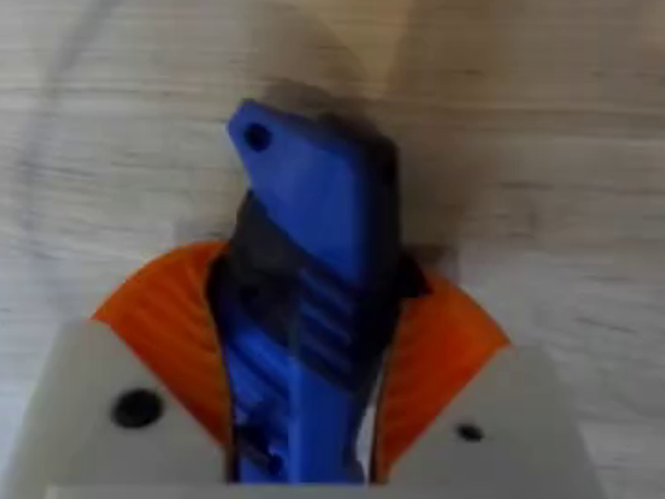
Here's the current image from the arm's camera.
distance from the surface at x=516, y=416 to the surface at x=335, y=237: 59 mm
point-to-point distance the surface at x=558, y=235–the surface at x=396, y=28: 76 mm
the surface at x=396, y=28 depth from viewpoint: 183 mm
